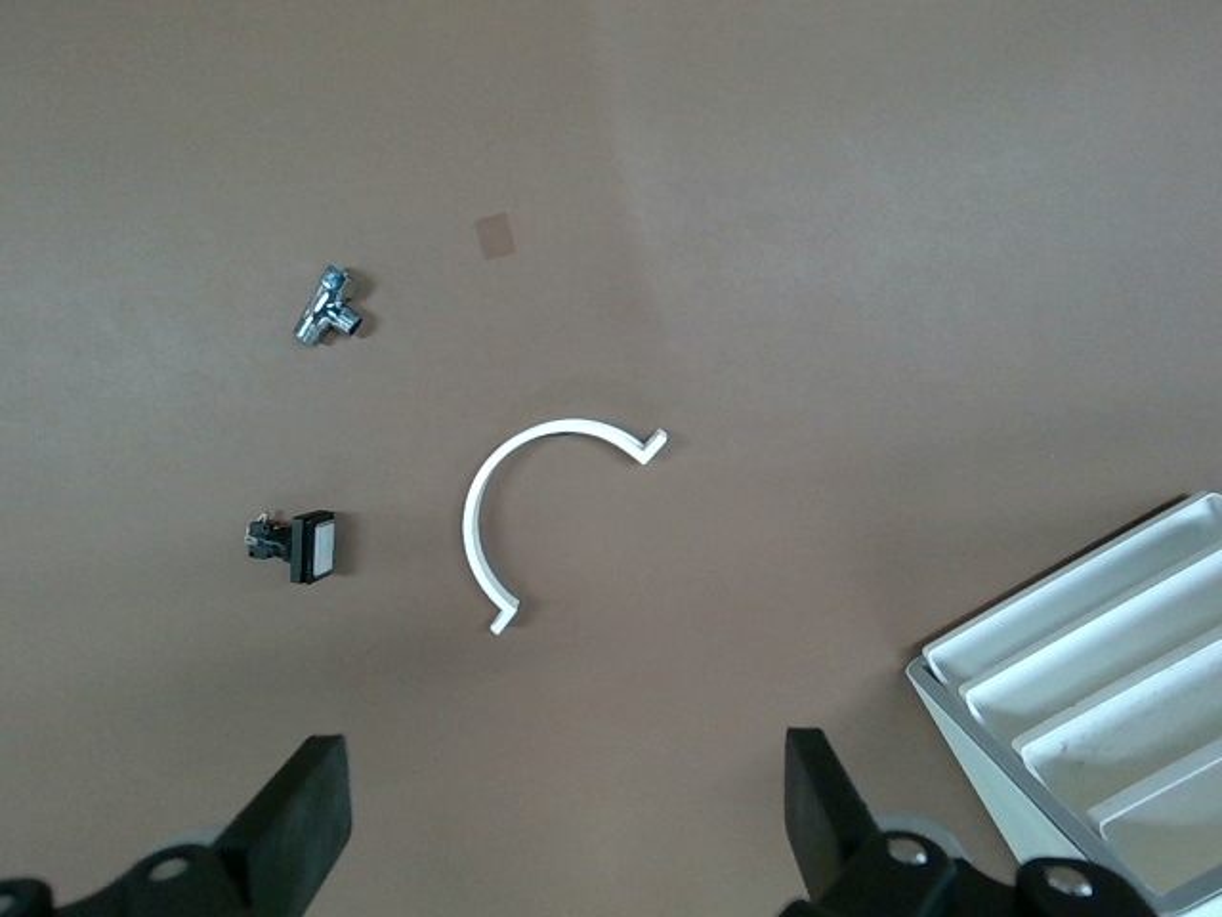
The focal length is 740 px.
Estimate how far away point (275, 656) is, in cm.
57.9
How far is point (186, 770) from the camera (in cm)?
58.8
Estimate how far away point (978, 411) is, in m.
0.559
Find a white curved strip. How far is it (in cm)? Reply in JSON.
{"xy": [558, 428], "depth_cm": 55.0}
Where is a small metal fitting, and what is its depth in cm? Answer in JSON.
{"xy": [329, 310], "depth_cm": 53.4}
